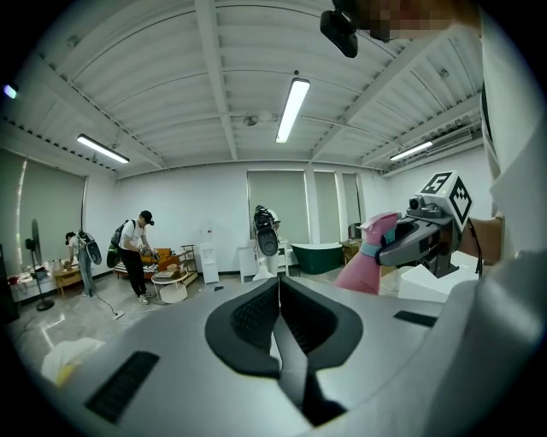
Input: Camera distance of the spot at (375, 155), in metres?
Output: about 2.760 metres
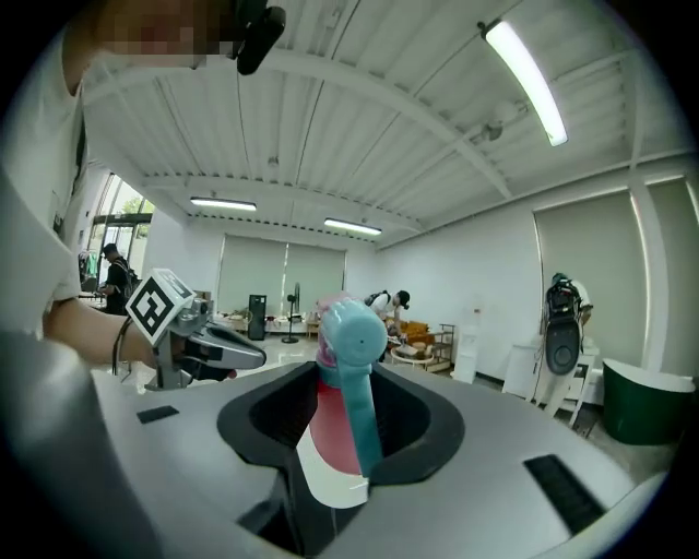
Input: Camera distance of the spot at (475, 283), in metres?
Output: about 2.372 metres
